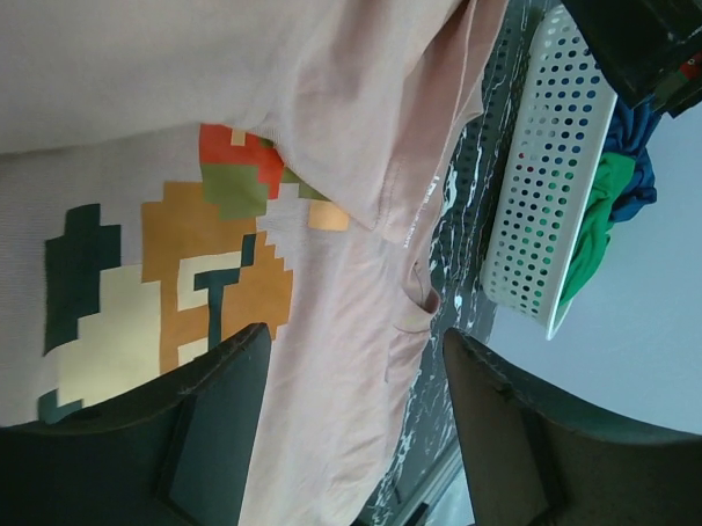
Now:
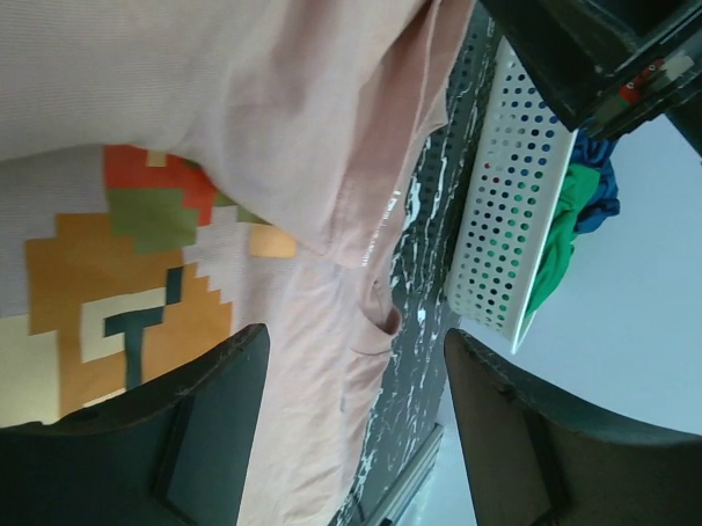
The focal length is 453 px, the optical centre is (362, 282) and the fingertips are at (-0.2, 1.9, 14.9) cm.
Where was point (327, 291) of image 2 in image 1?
[374, 265]
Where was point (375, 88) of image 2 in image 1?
[418, 80]
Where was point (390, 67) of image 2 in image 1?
[432, 61]
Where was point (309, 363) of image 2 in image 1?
[358, 333]
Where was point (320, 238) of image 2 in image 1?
[369, 214]
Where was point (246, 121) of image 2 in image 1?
[310, 106]
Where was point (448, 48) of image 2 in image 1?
[486, 39]
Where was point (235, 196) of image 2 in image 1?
[300, 172]
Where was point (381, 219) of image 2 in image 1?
[423, 201]
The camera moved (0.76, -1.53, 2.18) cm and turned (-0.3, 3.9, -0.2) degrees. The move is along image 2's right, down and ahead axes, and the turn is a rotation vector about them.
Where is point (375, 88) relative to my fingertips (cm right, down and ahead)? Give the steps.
Same point in image 1: (418, 80)
Lens distortion: small
Corrected for the turn = (418, 80) rotated by (0.3, -3.9, 0.2) degrees = (388, 79)
Shift in x = 388 - 375 = 13 px
Pixels from centre = 388 - 362 = 26 px
Depth = (focal length * move right - pixels from centre * move ahead) / shift = (453 * 0.76 - 26 * 2.18) / 13 = (344.28 - 56.68) / 13 = 287.6 / 13 = 22.1 cm
Right of the camera = (x - centre x) * depth / focal length = (375 - 362) * 22.1 / 453 = 0.6 cm
Down from the camera = (y - centre y) * depth / focal length = (88 - 282) * 22.1 / 453 = -9.5 cm
Offset = (right, down, depth) - fingertips = (0.6, -9.5, 22.1) - (-0.2, 1.9, 14.9) = (0.8, -11.4, 7.2) cm
Between the fingers? no
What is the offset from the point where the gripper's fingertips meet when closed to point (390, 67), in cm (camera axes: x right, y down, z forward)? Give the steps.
Same point in image 1: (432, 61)
Lens distortion: small
Corrected for the turn = (432, 61) rotated by (0.3, -3.9, 0.2) degrees = (402, 60)
Shift in x = 402 - 390 = 12 px
Pixels from centre = 402 - 362 = 40 px
Depth = (focal length * move right - pixels from centre * move ahead) / shift = (453 * 0.76 - 40 * 2.18) / 12 = (344.28 - 87.2) / 12 = 257.08 / 12 = 21.4 cm
Right of the camera = (x - centre x) * depth / focal length = (390 - 362) * 21.4 / 453 = 1.3 cm
Down from the camera = (y - centre y) * depth / focal length = (67 - 282) * 21.4 / 453 = -10.2 cm
Offset = (right, down, depth) - fingertips = (1.3, -10.2, 21.4) - (-0.2, 1.9, 14.9) = (1.5, -12.1, 6.5) cm
Between the fingers? no
